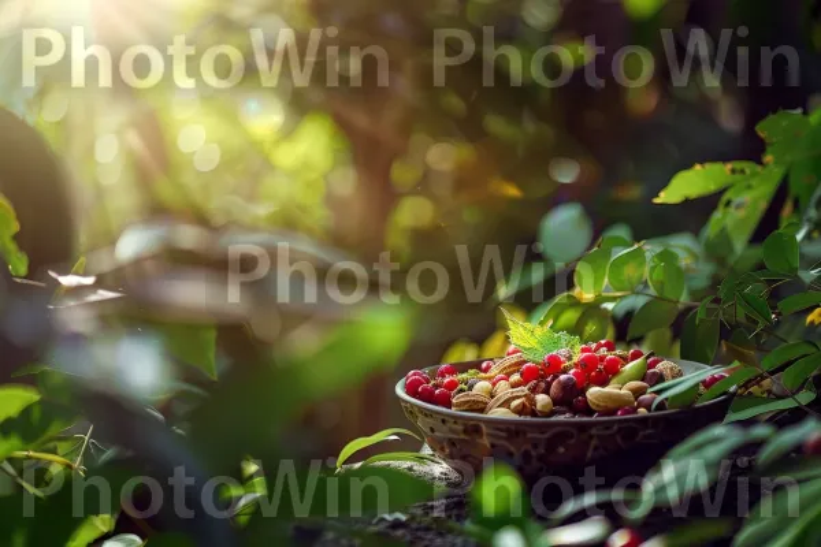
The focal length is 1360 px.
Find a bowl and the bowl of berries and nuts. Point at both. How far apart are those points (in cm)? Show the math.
Bowl: at (557, 436), depth: about 72.6 cm
Bowl of berries and nuts: at (558, 405), depth: about 77.1 cm
Difference in the image plane: about 1.4 cm
Depth difference = 77.1 - 72.6 = 4.5 cm
Distance = sqrt(difference in the image plane^2 + depth difference^2) = sqrt(1.4^2 + 4.5^2) = 4.7 cm
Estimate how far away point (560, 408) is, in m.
0.765
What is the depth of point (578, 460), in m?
0.731
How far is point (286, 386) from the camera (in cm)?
46.4
